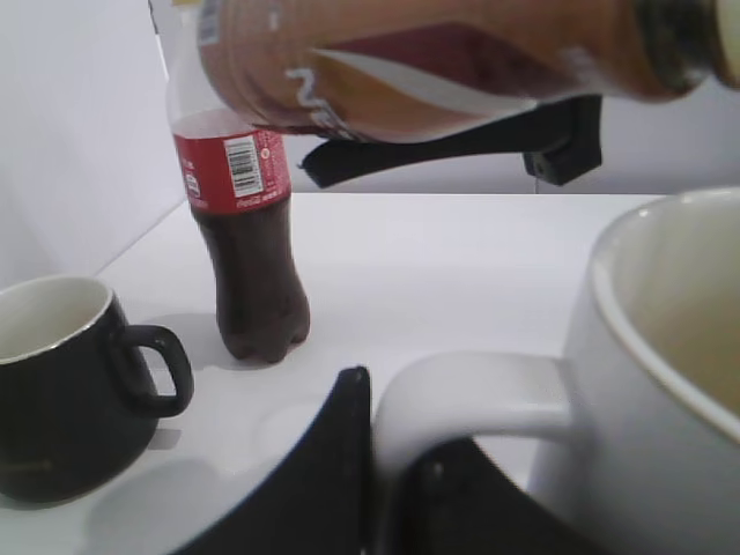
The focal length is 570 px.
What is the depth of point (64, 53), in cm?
46.5
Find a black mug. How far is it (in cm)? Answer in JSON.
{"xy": [81, 404], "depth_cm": 27.8}
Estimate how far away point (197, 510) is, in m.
0.280
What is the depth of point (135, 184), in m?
0.560
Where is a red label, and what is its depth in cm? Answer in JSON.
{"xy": [235, 174], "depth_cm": 31.1}
